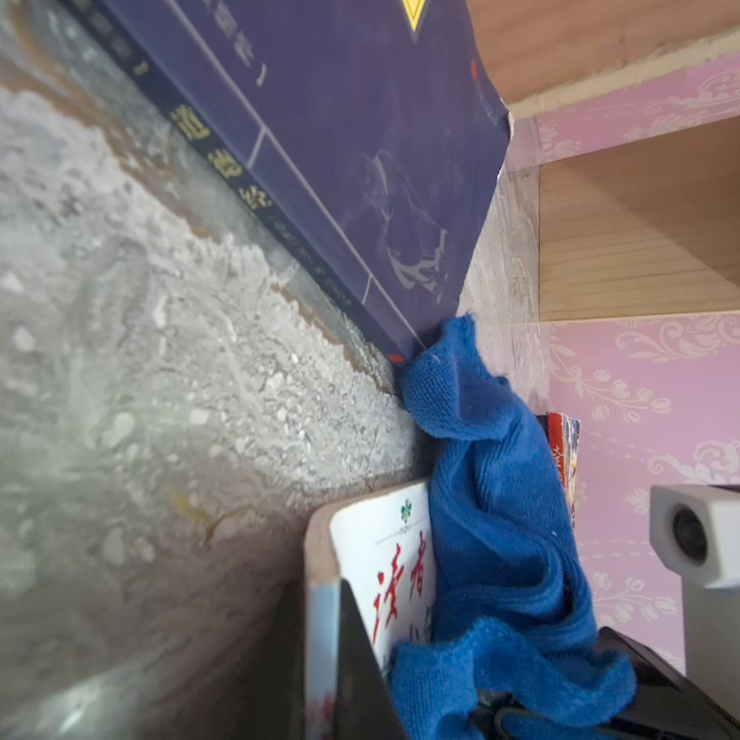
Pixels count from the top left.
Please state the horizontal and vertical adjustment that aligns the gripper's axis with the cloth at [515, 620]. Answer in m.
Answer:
Move the gripper 0.069 m to the right and 0.054 m down.
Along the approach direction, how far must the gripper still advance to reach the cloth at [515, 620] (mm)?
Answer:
Approx. 30 mm.
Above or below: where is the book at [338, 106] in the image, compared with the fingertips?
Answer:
In the image, the book at [338, 106] is above the fingertips.
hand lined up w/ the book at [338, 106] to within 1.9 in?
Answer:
No.
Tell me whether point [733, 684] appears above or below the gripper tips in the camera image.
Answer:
In the camera image, point [733, 684] is below the gripper tips.
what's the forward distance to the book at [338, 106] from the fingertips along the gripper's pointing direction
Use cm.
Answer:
Roughly 5.6 cm.
